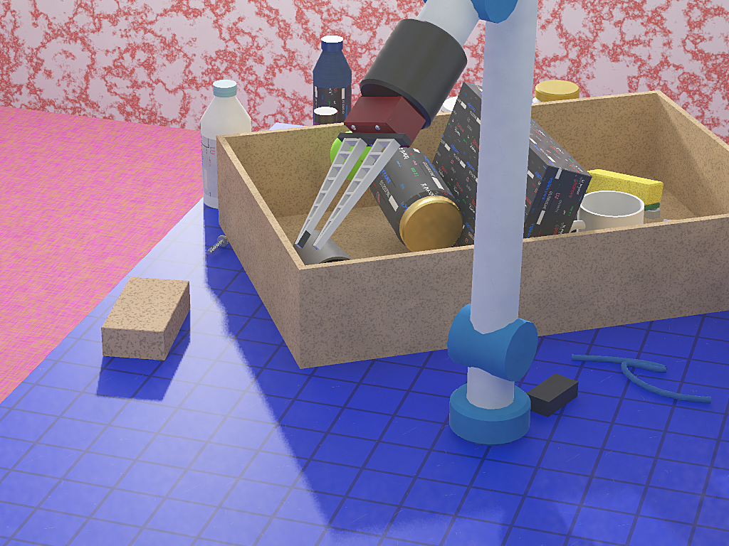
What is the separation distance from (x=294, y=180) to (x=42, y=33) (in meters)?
2.892

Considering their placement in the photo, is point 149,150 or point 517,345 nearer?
point 517,345

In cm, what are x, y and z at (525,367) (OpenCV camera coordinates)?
(16.2, 9.5, 192.3)

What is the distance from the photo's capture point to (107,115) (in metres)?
5.197

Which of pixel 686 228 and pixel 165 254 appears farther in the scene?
pixel 165 254

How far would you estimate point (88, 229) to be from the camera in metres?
4.548

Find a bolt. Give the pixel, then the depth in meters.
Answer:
(220, 242), 2.349 meters

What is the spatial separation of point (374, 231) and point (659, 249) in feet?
1.330

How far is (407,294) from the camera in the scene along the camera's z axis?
2.078 meters

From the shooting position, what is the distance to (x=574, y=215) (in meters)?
2.135

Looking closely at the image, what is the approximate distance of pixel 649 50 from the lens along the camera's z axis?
4.656 metres

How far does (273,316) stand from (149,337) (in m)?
0.162

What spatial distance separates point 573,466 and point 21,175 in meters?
3.169

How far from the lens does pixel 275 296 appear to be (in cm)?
215.5

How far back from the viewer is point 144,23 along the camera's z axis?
16.553 ft

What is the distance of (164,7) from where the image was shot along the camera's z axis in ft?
16.430

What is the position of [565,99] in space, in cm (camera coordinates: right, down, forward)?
(26.6, -23.0, 252.1)

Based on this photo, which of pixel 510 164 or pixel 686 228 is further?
pixel 686 228
